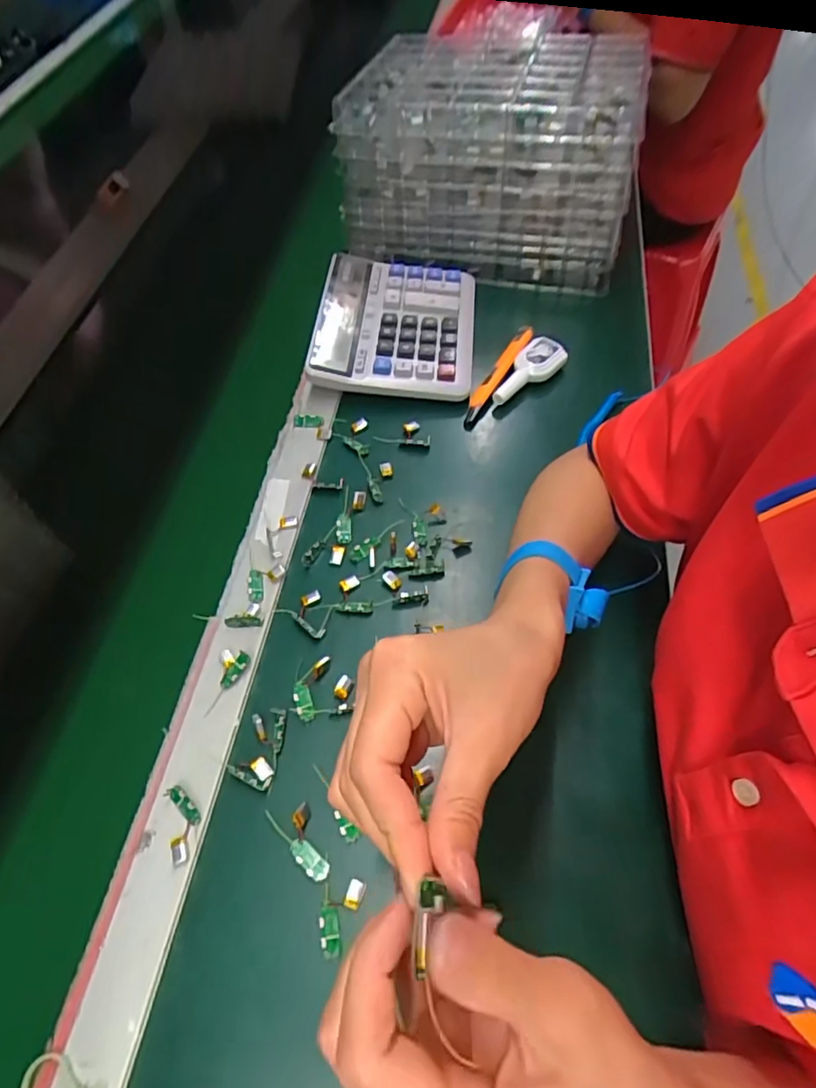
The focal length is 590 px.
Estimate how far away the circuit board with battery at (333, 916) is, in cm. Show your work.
Edges: (355, 878), (326, 959)
Real size parallel to the image plane: about 5.1 cm
Size in pixels = sqrt((355 - 326)^2 + (959 - 878)^2) = 86 px
Distance = focal length * real size / size in pixels = 590 * 5.1 / 86 = 35.0 cm
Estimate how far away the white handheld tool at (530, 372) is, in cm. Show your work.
Edges: (557, 342), (495, 408)
Real size parallel to the image plane: about 8.9 cm
Size in pixels = sqrt((557 - 495)^2 + (408 - 342)^2) = 91 px
Distance = focal length * real size / size in pixels = 590 * 8.9 / 91 = 57.7 cm
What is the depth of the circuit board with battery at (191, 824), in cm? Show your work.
Edges: (177, 784), (183, 866)
Real size parallel to the image plane: about 5.3 cm
Size in pixels = sqrt((183 - 177)^2 + (866 - 784)^2) = 82 px
Distance = focal length * real size / size in pixels = 590 * 5.3 / 82 = 38.1 cm
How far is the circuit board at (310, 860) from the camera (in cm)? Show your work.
Edges: (291, 841), (327, 879)
Real size parallel to the image plane: about 3.2 cm
Size in pixels = sqrt((327 - 291)^2 + (879 - 841)^2) = 52 px
Distance = focal length * real size / size in pixels = 590 * 3.2 / 52 = 36.3 cm
